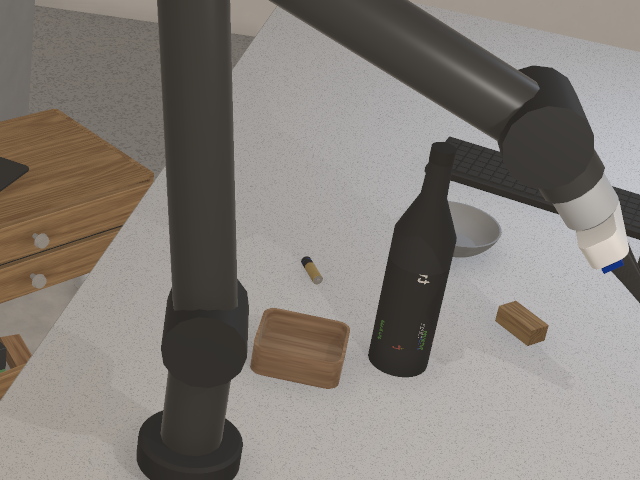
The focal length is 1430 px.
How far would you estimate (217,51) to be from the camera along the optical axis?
129.5 cm

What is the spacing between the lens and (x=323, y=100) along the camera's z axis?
2.442 metres

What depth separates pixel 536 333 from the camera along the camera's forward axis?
6.132ft

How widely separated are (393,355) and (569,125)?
0.520 meters

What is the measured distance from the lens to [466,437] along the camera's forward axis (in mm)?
1680

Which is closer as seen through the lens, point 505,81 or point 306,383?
point 505,81

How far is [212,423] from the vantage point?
150.5 centimetres

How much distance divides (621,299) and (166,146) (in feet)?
2.919

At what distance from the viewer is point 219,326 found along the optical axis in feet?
4.657

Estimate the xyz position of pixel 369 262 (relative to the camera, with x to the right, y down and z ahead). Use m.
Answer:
(0.069, 0.031, 1.995)

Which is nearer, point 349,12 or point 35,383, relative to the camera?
point 349,12

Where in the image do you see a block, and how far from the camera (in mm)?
[521,323], 1872 mm

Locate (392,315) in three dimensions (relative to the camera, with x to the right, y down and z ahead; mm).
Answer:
(88, 92, 1729)

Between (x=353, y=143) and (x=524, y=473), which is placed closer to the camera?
(x=524, y=473)

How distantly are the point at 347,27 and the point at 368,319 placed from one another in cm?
66.0

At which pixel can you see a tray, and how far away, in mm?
[300, 348], 1781 mm

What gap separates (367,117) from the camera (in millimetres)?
2410

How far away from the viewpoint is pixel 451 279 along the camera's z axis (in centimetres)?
198.9

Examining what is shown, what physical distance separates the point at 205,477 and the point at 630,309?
2.473 ft
